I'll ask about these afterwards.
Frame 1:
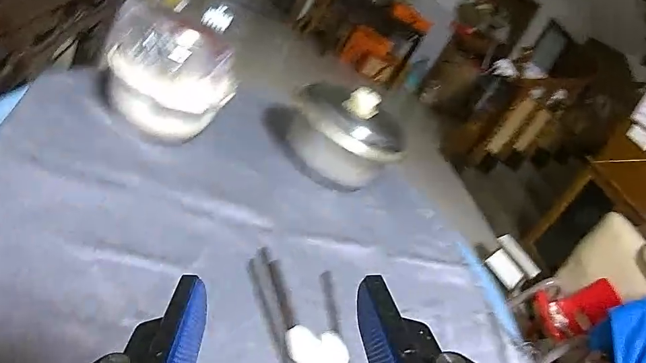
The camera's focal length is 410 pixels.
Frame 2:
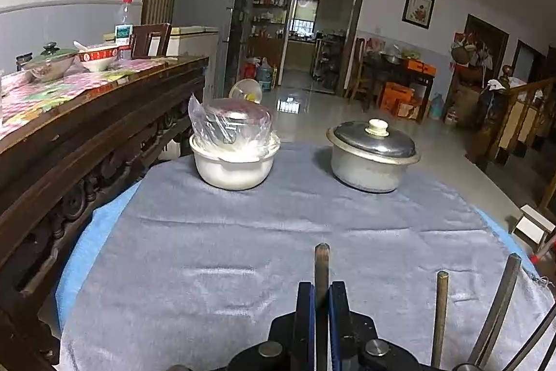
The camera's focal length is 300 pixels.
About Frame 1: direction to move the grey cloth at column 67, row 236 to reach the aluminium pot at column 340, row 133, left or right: right
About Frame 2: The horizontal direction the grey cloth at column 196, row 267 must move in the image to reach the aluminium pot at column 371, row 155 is right.
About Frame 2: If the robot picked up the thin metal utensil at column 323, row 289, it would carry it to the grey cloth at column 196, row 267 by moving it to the left in the frame.
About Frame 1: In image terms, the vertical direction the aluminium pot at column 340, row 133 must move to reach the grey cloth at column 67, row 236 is down.
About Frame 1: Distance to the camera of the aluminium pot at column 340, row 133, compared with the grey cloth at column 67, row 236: farther.
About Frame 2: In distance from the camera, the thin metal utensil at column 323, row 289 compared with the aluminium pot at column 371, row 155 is closer.
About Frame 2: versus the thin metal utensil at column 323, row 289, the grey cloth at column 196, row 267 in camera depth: farther
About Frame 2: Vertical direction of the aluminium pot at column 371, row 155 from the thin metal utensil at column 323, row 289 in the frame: up
